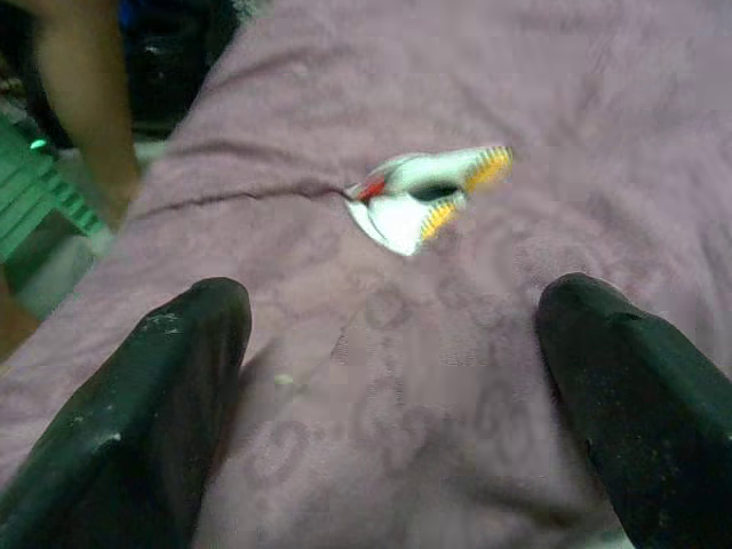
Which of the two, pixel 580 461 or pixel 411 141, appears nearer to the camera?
pixel 580 461

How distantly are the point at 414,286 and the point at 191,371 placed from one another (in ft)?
0.212

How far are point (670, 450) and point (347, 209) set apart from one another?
0.139 metres

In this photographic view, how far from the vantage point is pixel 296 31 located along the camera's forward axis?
33.5cm

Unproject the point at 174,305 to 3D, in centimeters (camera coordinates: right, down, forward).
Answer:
(-3.3, 0.6, 8.0)

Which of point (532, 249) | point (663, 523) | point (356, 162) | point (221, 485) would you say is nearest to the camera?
point (663, 523)

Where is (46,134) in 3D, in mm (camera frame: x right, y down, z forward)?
(-624, -270, 900)

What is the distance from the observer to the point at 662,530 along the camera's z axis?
2.59 inches

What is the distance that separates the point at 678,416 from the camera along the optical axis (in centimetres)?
6.2

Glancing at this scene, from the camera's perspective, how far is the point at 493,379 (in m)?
0.102

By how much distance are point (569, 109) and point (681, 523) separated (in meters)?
0.201

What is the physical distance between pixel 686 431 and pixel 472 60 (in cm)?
24.9

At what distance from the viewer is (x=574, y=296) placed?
0.090m

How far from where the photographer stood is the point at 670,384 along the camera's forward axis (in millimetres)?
64

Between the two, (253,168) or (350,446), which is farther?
(253,168)

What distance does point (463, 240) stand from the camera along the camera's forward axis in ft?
0.437

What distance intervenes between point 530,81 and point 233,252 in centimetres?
17.6

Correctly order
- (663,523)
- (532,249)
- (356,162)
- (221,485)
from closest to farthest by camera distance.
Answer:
(663,523)
(221,485)
(532,249)
(356,162)

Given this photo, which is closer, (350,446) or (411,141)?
(350,446)

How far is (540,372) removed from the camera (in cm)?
10.1

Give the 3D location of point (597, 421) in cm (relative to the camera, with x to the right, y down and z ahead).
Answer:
(4.0, 2.6, 8.0)

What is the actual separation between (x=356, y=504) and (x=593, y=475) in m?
0.046

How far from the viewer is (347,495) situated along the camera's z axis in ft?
0.289
